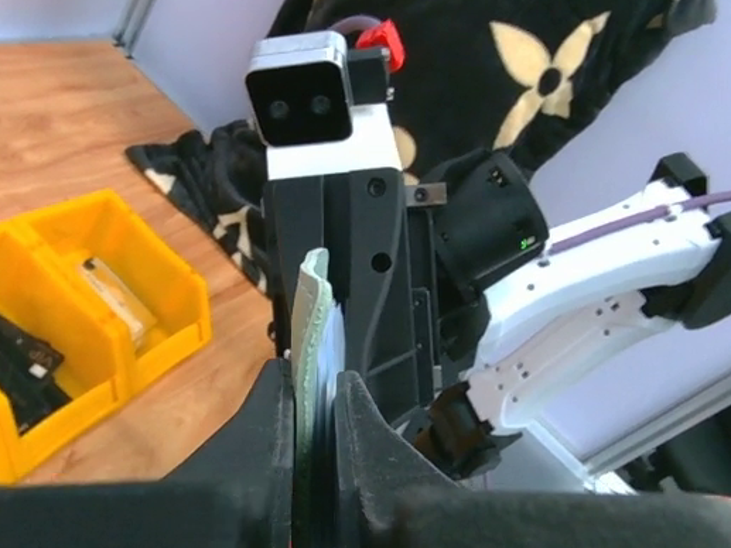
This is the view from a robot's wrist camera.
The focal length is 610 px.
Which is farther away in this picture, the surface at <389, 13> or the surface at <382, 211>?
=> surface at <389, 13>
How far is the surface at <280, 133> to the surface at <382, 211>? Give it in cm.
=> 6.1
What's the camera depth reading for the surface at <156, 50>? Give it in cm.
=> 99.1
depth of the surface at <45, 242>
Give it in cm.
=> 50.3
